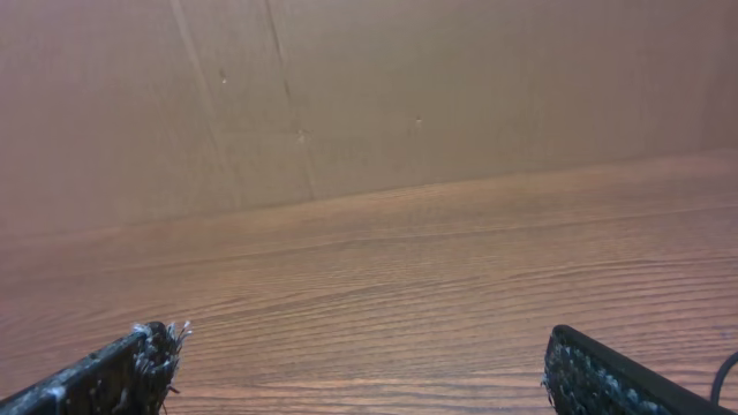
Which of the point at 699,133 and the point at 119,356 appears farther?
the point at 699,133

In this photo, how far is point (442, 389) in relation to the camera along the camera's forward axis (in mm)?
285

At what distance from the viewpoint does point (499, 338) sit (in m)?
0.32

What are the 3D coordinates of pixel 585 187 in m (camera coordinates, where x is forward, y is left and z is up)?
(0.531, -0.314, 0.027)

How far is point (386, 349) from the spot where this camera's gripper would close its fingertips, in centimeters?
25.3

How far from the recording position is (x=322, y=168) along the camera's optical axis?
0.64 metres

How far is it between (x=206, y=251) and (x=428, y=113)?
0.40m

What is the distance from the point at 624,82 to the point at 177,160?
2.374 feet

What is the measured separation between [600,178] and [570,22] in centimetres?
22.4

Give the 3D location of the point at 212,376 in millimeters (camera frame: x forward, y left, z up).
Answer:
(336, 138, -154)

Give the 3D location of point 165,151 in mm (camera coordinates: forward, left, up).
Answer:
(647, 348, 95)

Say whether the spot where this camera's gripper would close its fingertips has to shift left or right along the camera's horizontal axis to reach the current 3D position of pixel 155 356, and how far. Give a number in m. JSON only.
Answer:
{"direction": "left", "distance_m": 0.047}

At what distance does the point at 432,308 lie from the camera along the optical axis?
36.6 centimetres

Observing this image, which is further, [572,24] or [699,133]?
[699,133]

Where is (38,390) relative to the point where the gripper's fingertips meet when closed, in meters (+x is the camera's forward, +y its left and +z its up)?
(-0.034, 0.054, 0.004)

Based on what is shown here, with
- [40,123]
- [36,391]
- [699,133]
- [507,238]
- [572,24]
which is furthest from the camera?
[40,123]

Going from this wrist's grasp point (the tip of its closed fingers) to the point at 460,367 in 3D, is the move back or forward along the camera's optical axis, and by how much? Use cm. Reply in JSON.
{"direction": "forward", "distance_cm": 20.4}

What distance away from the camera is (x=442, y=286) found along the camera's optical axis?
0.39m

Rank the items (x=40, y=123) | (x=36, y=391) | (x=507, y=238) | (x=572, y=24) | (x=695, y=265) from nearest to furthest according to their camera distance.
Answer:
(x=36, y=391) → (x=695, y=265) → (x=507, y=238) → (x=572, y=24) → (x=40, y=123)

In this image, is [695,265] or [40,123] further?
[40,123]

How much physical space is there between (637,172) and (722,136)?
15.5 cm

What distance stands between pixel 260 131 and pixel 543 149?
45.9 centimetres

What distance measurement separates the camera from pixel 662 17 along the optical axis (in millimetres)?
501

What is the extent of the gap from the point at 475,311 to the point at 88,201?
0.73 metres

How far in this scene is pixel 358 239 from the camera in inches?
20.15

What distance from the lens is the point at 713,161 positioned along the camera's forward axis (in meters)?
0.53

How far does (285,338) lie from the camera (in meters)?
0.36
